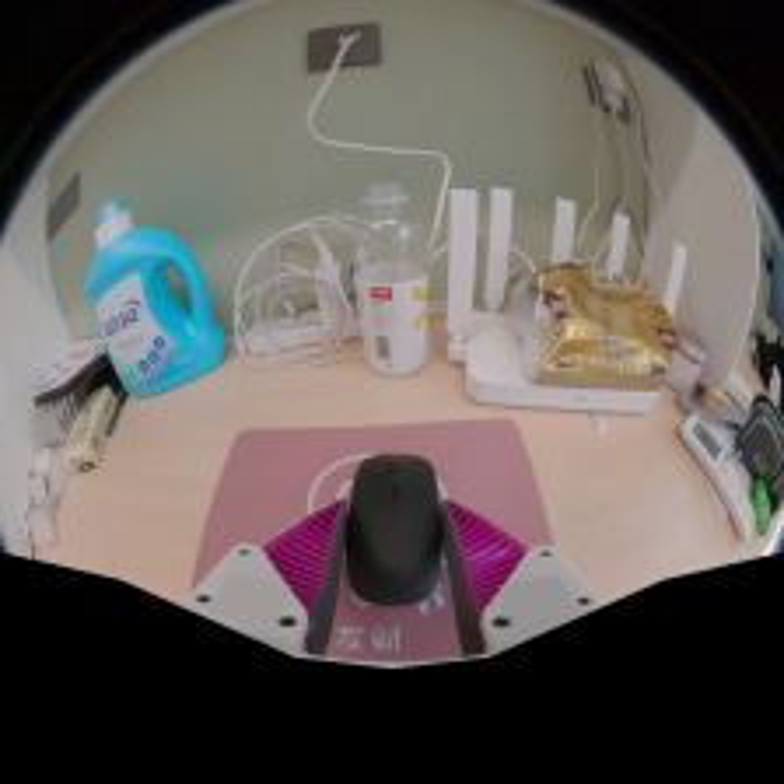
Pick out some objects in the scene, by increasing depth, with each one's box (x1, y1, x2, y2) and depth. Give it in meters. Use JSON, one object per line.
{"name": "gold foil snack bag", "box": [536, 262, 679, 392], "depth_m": 0.220}
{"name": "pink mouse pad", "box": [192, 420, 553, 662], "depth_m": 0.228}
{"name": "clear plastic bottle", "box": [354, 182, 427, 374], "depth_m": 0.233}
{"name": "white wifi router", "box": [448, 189, 686, 413], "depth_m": 0.272}
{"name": "white power strip", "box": [248, 308, 360, 354], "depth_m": 0.352}
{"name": "white cable", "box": [234, 273, 354, 371], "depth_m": 0.355}

